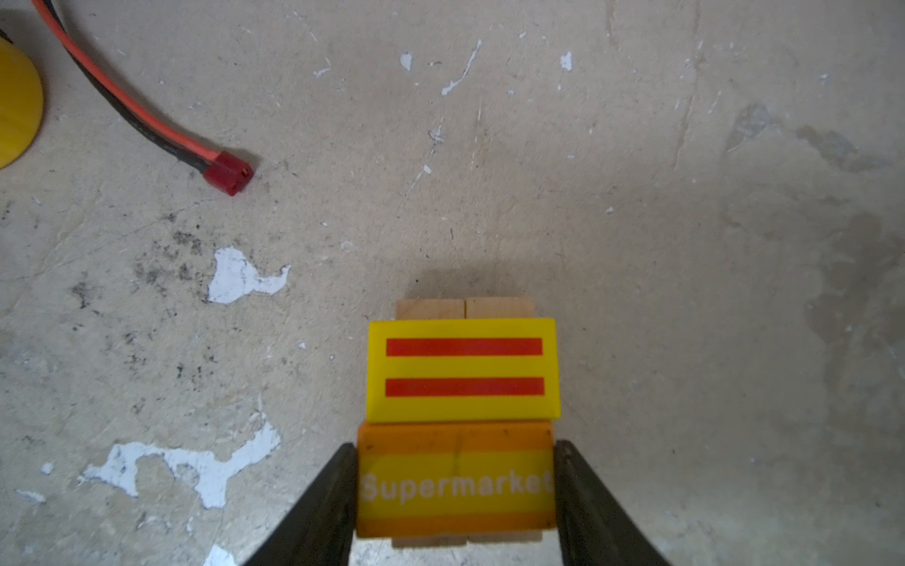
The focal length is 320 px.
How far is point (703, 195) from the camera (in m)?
0.14
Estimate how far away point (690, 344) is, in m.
0.13
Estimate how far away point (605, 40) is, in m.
0.14
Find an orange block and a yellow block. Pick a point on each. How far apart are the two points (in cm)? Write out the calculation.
Orange block: at (455, 489), depth: about 9.0 cm
Yellow block: at (463, 369), depth: about 9.5 cm
Gap across the image: about 3.1 cm
Depth gap = 9.5 - 9.0 = 0.5 cm
Distance = sqrt(gap across the image^2 + depth gap^2) = sqrt(3.1^2 + 0.5^2) = 3.1 cm
